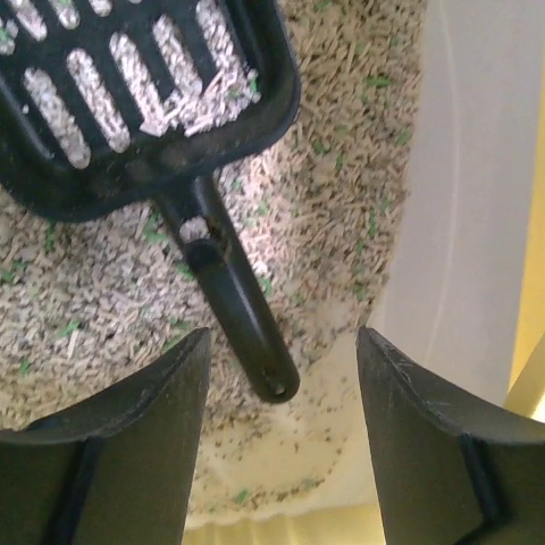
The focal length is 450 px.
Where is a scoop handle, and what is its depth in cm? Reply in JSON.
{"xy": [217, 260], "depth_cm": 16.8}
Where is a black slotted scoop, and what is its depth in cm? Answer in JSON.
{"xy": [166, 167], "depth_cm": 15.5}
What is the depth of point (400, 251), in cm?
20.7
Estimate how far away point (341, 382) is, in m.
0.220
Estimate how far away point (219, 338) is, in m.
0.196
